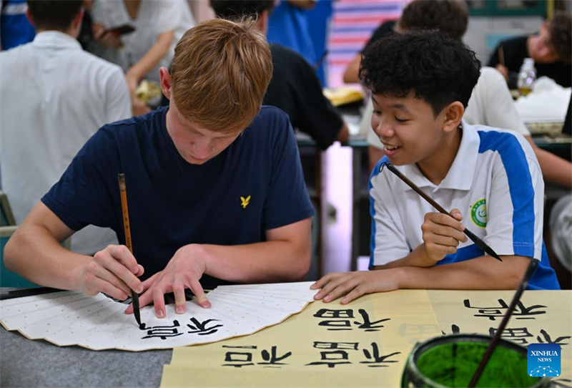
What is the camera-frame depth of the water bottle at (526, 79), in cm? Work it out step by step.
Edge pixels: (532, 59), (520, 95)
Real span parallel to the image plane ≈ 18.3 cm
Span in the image = √((532 − 520)² + (95 − 59)²) = 38 px
Focal length ≈ 650 px
Depth = focal length × real span / span in the image = 650 × 18.3 / 38 = 313.0 cm
